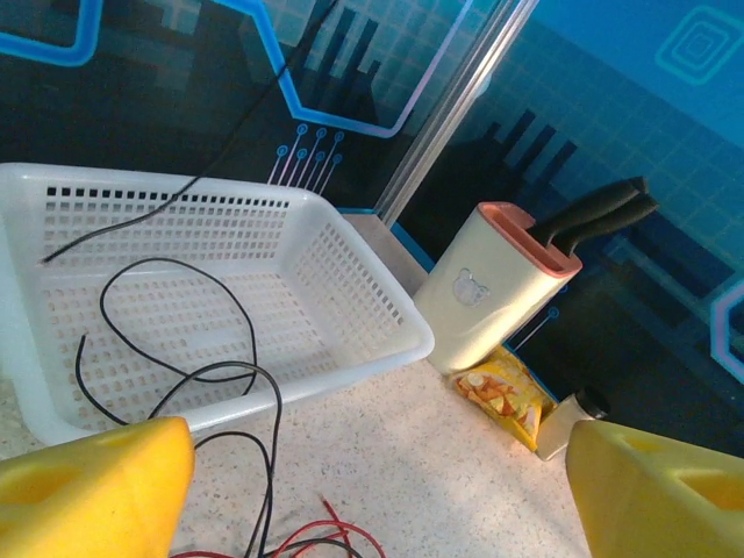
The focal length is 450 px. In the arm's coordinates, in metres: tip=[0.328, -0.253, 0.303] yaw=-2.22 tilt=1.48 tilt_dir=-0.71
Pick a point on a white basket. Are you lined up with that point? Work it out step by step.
White basket: at (337, 322)
Spot straight below the gripper: below the image
Gap right in the image: about 0.084 m
Gap up in the image: about 0.360 m
Image right, in the arm's axes = (cos(yaw), sin(yaw)) = (cos(-2.22), sin(-2.22)) = (-0.605, -0.797)
Image up, in the arm's axes = (-sin(yaw), cos(yaw)) = (0.797, -0.605)
Move = gap right * image right + gap up * image up = 0.084 * (-0.605, -0.797) + 0.360 * (0.797, -0.605) = (0.236, -0.285) m
Target = tip + move = (0.328, -0.253) + (0.236, -0.285) = (0.564, -0.538) m
Length of the move = sqrt(0.236^2 + (-0.285)^2) = 0.370 m
Lined up (within 0.02 m)? 0.370 >= 0.02, so no
